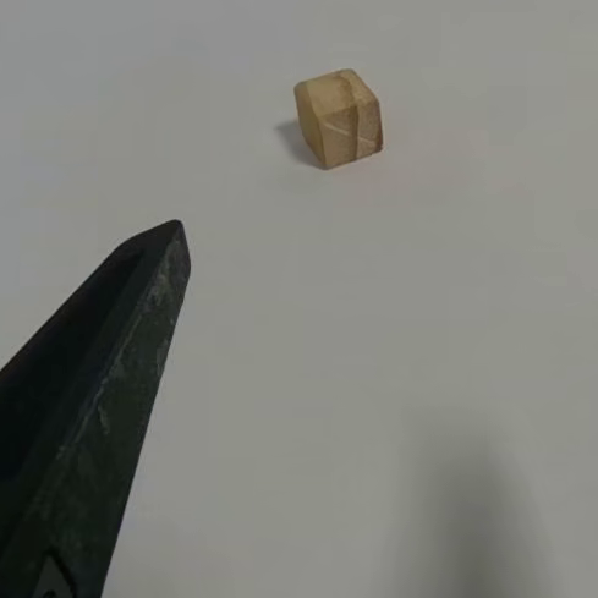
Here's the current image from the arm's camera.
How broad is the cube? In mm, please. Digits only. 31
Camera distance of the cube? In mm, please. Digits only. 294
